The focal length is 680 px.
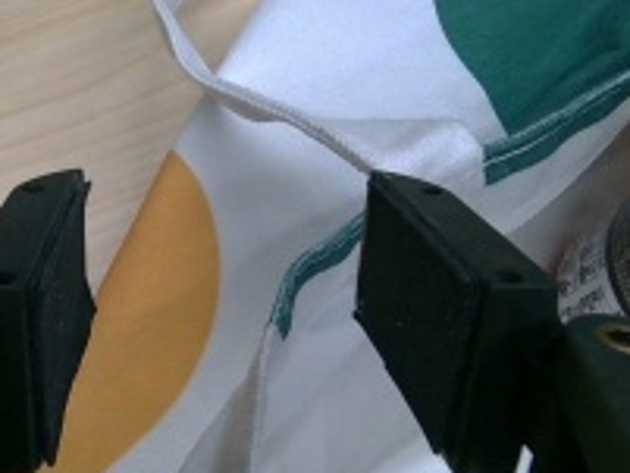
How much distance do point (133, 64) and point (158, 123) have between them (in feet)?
0.101

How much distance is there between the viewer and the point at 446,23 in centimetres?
20.9

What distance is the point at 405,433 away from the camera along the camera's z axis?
212 millimetres

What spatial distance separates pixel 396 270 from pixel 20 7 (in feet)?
0.770

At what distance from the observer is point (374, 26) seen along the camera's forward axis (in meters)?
0.206

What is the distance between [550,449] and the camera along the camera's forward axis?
8.0 centimetres

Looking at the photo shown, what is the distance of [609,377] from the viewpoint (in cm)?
7.3

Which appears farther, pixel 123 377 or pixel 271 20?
pixel 271 20

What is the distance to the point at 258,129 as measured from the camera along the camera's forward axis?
0.645 feet

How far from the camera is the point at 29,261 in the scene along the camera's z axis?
0.078 metres

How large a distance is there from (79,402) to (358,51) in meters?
0.125

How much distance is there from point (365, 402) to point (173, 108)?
0.418 ft

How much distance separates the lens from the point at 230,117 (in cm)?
19.7

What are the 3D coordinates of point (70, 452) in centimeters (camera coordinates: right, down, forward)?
(-5.8, 5.2, 15.4)

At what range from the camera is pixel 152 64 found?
26.2cm

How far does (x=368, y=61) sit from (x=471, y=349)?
0.136 m

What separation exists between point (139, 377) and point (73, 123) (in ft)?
0.396

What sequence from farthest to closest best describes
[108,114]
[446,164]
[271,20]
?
1. [108,114]
2. [271,20]
3. [446,164]

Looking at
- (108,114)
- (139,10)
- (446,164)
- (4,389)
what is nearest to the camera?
(4,389)

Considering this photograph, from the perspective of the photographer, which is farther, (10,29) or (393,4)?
(10,29)

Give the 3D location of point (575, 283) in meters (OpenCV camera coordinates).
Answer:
(0.075, 0.014, 0.221)

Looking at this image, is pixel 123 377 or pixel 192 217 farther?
pixel 192 217

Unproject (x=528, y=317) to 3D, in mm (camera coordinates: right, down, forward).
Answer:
(23, 9, 82)
